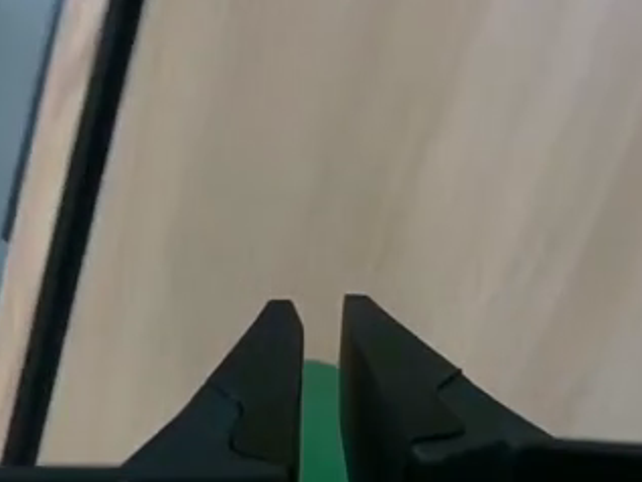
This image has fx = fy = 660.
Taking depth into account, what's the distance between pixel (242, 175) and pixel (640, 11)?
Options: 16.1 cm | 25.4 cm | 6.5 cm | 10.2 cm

10.2 cm

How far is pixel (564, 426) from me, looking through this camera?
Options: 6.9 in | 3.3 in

6.9 in

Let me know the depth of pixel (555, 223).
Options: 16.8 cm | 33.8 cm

16.8 cm

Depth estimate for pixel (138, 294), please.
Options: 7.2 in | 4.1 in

7.2 in

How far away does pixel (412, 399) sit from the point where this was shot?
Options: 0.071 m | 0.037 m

0.071 m

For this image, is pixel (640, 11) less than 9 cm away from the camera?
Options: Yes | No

No

